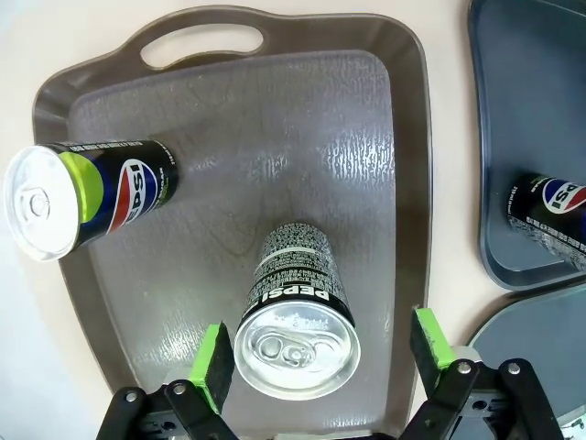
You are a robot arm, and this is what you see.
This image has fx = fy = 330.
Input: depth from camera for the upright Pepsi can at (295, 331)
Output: Looks like 13.0 centimetres.
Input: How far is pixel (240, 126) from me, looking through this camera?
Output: I'd estimate 21.7 centimetres.
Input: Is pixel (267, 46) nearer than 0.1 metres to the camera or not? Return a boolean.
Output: false
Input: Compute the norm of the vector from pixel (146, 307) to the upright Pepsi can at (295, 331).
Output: I'd say 17.6 centimetres.
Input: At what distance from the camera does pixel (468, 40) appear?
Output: The camera is 20.1 centimetres from pixel (468, 40).
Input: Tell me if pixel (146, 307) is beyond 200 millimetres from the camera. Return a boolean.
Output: true
